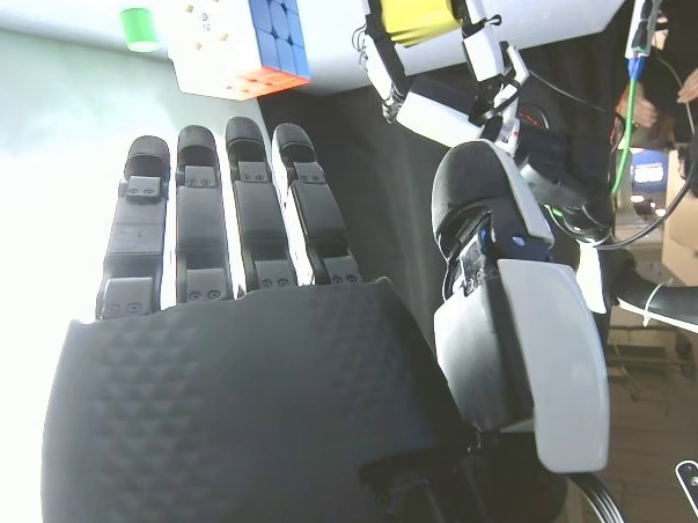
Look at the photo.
the surface at column 376, row 266 range from camera:
106.7 centimetres.
the surface at column 186, row 16 depth (from camera):
31.5 centimetres.
straight-line distance the surface at column 376, row 266 to the surface at column 199, row 41:
80.6 centimetres.
camera-to-surface at column 199, row 41 distance:
31.7 centimetres.
the surface at column 221, row 49 depth:
31.4 centimetres.
the surface at column 233, row 30 distance from lens:
30.8 centimetres.
